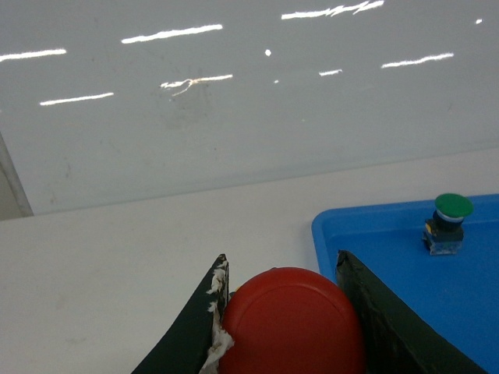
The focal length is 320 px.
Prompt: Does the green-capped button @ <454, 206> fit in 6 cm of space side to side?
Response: yes

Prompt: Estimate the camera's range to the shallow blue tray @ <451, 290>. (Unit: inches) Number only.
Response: 14.0

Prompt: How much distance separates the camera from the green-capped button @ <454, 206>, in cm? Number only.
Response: 35.3

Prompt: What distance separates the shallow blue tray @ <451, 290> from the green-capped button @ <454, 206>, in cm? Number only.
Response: 9.6

